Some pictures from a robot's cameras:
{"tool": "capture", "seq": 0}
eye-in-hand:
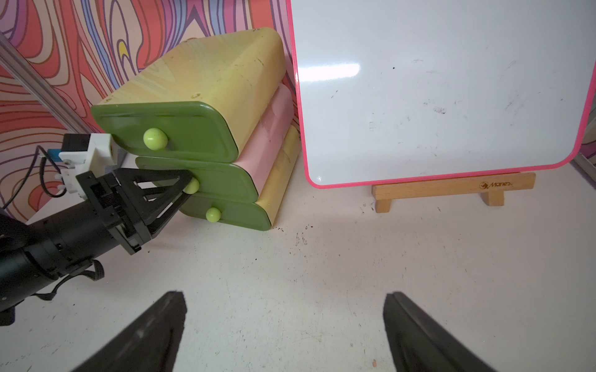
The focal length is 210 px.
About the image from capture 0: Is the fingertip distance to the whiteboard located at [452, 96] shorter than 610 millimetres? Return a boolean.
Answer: True
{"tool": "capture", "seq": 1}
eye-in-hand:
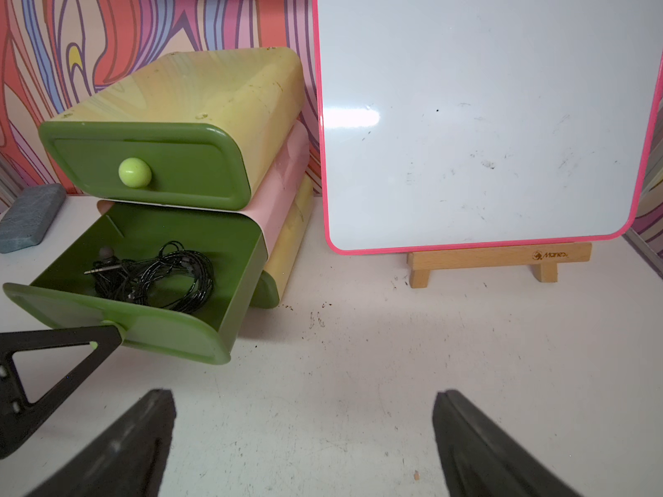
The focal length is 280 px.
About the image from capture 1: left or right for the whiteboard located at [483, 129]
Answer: Right
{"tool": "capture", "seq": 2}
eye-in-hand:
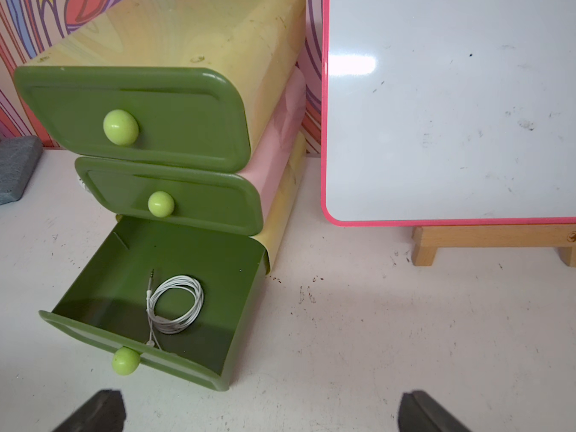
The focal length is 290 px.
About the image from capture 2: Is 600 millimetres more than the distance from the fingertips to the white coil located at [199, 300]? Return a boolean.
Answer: True
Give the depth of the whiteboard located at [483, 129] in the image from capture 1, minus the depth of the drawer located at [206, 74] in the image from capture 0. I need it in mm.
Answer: 65 millimetres
